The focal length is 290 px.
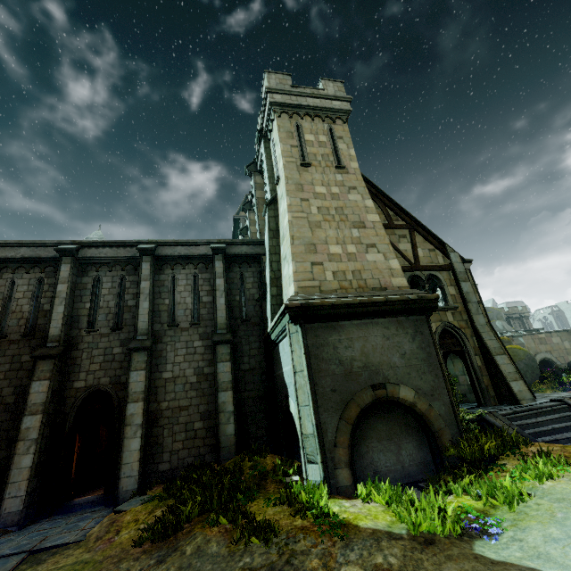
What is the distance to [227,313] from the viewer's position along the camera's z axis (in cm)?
1292

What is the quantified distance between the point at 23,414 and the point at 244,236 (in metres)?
16.5

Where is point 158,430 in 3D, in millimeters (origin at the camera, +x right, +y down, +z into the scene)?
(-4860, 5542, 10914)

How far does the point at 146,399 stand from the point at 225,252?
710cm

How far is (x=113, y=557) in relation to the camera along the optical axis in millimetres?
6082

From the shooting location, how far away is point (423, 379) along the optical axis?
8.66 meters

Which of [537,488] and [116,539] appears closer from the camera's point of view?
[537,488]

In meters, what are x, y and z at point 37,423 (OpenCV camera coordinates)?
(-8.45, 4.69, 9.71)

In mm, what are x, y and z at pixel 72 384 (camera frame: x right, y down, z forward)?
(-8239, 3817, 11055)

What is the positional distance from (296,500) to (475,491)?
3.83m

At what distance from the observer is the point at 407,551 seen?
4453 millimetres

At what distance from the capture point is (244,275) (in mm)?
14312

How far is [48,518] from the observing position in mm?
9062

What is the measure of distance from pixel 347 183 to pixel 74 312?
1284 centimetres

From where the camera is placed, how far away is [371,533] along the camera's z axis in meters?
4.93

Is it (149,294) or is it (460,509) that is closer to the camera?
(460,509)

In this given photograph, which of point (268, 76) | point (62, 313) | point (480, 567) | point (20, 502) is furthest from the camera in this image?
point (268, 76)

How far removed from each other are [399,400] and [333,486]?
295 centimetres

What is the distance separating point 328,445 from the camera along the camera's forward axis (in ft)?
24.4

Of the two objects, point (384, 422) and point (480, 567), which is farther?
point (384, 422)

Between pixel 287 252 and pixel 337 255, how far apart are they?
182cm

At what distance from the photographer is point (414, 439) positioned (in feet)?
27.1

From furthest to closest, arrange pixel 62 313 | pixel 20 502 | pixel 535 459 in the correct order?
pixel 62 313 > pixel 20 502 > pixel 535 459
